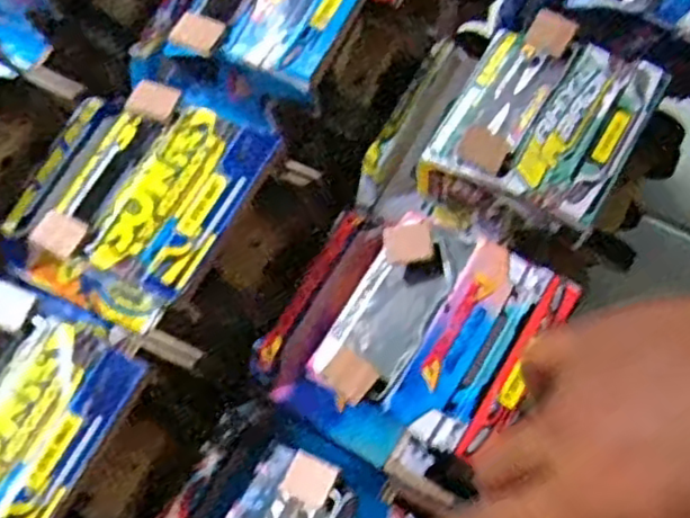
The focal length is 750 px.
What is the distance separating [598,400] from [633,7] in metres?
0.294

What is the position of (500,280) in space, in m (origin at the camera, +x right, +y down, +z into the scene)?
(0.079, 0.011, 0.369)

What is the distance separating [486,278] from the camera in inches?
14.54

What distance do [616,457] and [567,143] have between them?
0.222 meters

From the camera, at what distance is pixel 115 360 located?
37.4 cm

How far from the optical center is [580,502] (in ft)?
0.689

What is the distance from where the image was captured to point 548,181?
38.2 cm

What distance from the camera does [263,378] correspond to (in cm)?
44.2

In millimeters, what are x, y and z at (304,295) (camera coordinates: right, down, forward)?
(-20, 21, 433)

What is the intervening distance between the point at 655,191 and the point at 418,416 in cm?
46.0

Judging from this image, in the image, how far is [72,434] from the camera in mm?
362

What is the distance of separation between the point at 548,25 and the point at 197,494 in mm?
313

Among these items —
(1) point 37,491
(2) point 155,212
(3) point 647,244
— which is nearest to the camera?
(1) point 37,491

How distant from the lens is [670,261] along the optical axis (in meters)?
0.711

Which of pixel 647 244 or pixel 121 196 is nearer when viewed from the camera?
pixel 121 196

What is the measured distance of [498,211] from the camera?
42.1cm

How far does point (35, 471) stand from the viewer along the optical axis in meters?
0.357

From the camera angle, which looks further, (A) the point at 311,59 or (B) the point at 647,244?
(B) the point at 647,244

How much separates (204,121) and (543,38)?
0.189m

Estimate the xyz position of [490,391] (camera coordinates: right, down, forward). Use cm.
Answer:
(6.9, 6.2, 34.3)

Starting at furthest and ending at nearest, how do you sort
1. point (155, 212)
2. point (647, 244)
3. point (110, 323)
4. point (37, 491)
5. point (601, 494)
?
point (647, 244) > point (110, 323) > point (155, 212) > point (37, 491) > point (601, 494)

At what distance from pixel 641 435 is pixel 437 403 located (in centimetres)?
15.7

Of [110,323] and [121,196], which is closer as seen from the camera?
[121,196]
